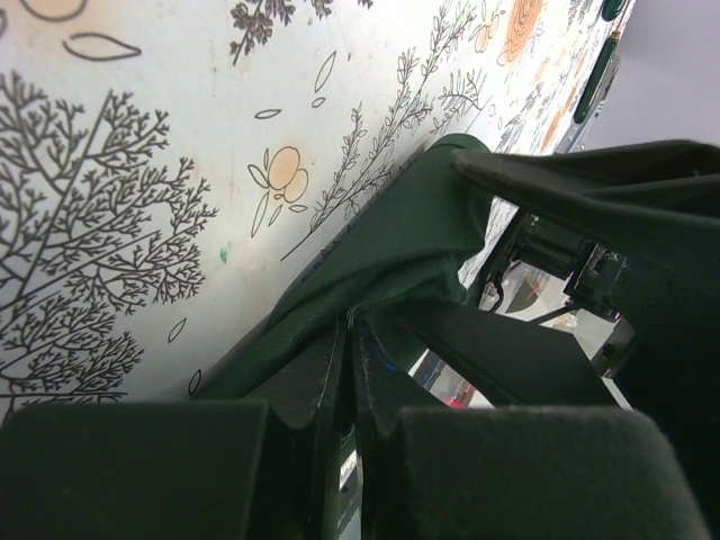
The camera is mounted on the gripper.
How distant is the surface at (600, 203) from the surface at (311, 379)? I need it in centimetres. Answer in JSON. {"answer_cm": 8.1}
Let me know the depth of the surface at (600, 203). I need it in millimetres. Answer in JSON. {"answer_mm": 107}
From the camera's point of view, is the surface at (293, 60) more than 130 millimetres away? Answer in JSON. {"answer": false}
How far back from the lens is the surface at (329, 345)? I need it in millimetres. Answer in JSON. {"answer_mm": 111}
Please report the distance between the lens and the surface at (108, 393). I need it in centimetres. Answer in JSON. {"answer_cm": 8.2}
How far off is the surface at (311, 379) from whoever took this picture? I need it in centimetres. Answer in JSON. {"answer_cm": 9.0}
